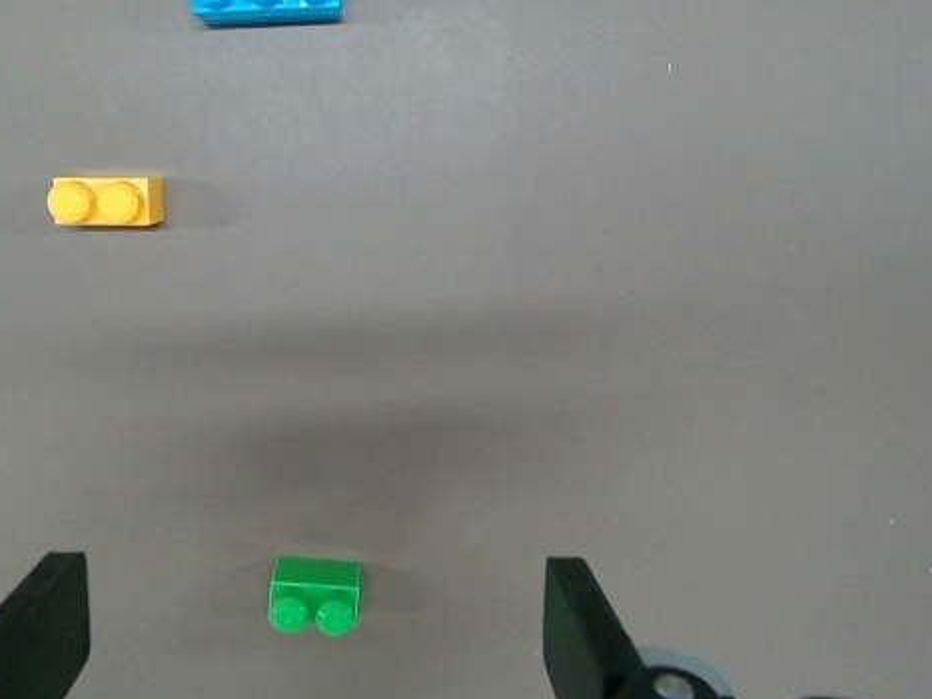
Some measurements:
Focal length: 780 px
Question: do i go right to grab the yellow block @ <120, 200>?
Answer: No.

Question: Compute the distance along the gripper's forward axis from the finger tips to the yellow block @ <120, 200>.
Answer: 13 inches.

